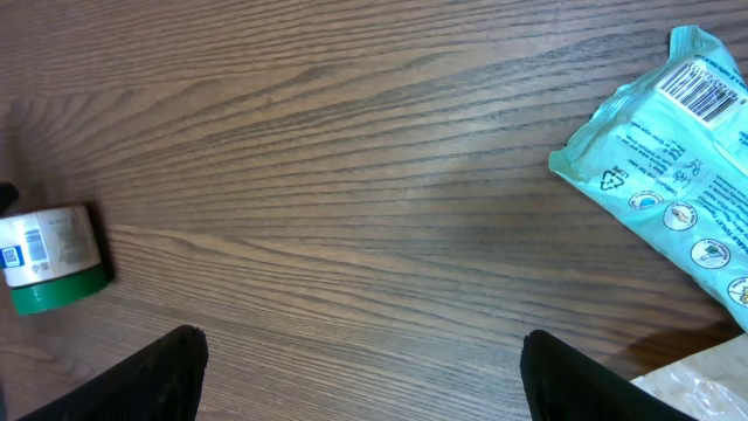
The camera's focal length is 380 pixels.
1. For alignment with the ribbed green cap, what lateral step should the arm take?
27.7 cm to the left
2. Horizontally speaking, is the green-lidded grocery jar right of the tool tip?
No
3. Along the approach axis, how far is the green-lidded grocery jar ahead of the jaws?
Approx. 18.9 cm
